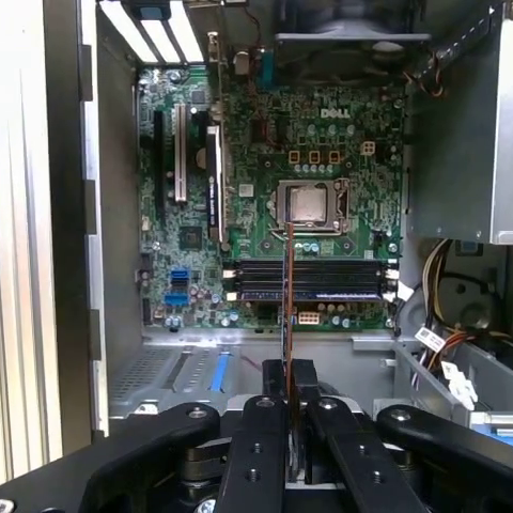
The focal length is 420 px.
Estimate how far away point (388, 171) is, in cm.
39.0
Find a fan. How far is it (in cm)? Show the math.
Pixel: (330, 42)
Edges: (276, 42), (426, 42)
Span in the image = 426 − 276 = 150 px
Real span ≈ 8.8 cm
Depth = focal length × real span / span in the image = 420 × 8.8 / 150 = 24.6 cm
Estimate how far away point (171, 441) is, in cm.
10.2
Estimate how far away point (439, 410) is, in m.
0.30
